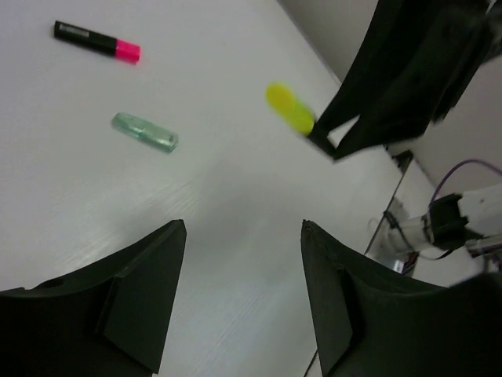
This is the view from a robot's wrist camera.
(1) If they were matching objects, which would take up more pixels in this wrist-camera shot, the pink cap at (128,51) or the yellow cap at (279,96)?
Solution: The yellow cap
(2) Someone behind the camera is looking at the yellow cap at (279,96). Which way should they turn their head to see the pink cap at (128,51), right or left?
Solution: Left
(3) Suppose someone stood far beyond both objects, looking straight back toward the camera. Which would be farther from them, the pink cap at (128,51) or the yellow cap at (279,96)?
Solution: The yellow cap
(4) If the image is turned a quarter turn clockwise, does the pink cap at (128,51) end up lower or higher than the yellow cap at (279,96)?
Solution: Higher
